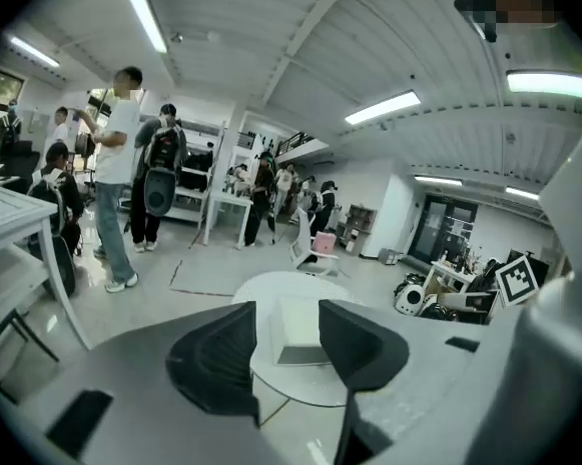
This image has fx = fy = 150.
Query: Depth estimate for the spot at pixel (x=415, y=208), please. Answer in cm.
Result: About 433.8 centimeters from the camera.
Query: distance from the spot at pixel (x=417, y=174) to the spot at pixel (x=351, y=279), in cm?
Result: About 338.5 centimeters apart.
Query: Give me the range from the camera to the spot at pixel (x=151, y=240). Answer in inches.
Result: Approximately 60.4 inches.
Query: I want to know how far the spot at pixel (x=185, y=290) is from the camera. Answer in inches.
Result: Estimated at 46.0 inches.
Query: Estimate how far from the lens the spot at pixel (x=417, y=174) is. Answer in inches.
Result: The depth is 125.5 inches.
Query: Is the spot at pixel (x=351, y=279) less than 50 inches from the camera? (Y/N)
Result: N
